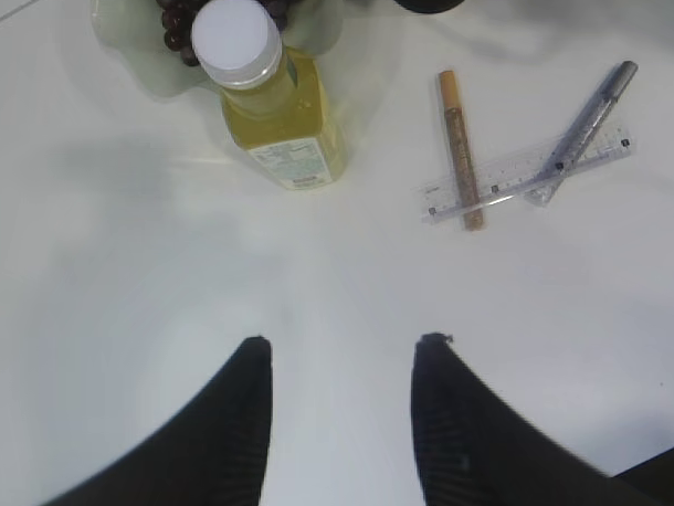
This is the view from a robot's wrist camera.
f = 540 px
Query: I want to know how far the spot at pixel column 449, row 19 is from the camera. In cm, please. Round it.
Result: Roughly 44 cm.
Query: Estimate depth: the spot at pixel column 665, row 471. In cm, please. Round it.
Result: Roughly 39 cm.
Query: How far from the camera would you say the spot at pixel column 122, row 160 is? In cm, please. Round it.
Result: Roughly 47 cm.
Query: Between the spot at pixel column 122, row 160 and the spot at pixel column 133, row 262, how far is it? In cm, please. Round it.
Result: Roughly 9 cm.
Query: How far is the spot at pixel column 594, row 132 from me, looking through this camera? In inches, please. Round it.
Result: Roughly 16 in.
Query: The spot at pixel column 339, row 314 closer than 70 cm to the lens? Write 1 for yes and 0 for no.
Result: 1
